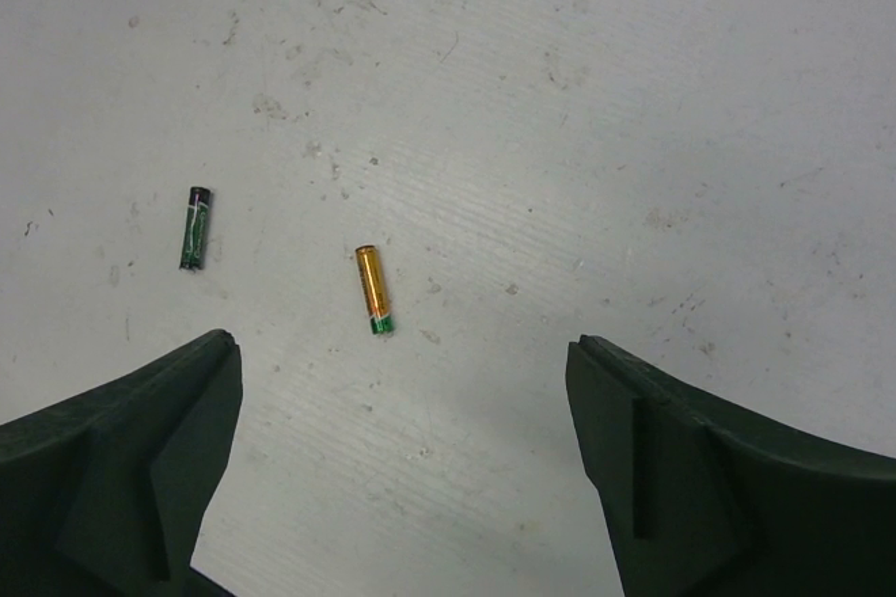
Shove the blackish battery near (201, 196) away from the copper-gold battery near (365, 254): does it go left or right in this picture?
Left.
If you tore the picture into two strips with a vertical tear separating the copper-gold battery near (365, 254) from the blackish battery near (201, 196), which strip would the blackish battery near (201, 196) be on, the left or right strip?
Left.
